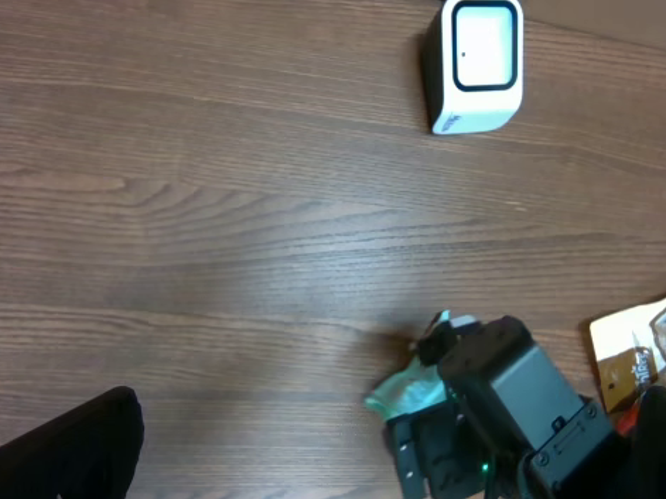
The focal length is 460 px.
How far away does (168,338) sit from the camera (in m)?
0.444

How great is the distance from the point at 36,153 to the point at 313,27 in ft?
0.974

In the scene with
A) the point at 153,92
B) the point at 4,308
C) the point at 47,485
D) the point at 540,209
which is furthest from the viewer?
the point at 540,209

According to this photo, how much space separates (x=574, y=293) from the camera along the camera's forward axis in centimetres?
50.9

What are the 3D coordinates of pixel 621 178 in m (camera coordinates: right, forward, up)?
(0.358, 0.535, 0.088)

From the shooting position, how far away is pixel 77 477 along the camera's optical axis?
8.4 cm

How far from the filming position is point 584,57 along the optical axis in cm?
54.5

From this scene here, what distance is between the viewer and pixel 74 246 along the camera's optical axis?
44.2 cm

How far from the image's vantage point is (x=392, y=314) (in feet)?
1.563

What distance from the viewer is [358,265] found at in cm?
47.7

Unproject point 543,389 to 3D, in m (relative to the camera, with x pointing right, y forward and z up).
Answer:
(0.111, 0.232, -0.074)

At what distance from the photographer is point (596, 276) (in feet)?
1.691

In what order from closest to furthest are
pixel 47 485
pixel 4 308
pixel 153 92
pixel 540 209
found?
pixel 47 485
pixel 4 308
pixel 153 92
pixel 540 209

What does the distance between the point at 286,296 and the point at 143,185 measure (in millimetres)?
172

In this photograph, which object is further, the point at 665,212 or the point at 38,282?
the point at 665,212

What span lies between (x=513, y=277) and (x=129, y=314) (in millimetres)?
396

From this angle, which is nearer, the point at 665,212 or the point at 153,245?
the point at 153,245

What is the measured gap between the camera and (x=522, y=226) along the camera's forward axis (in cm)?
50.8

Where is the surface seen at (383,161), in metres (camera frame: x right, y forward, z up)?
(0.056, 0.493, 0.094)

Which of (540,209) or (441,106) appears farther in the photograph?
(540,209)

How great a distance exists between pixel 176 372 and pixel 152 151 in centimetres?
21.2

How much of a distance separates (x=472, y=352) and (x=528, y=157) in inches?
13.45

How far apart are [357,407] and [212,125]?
318 millimetres
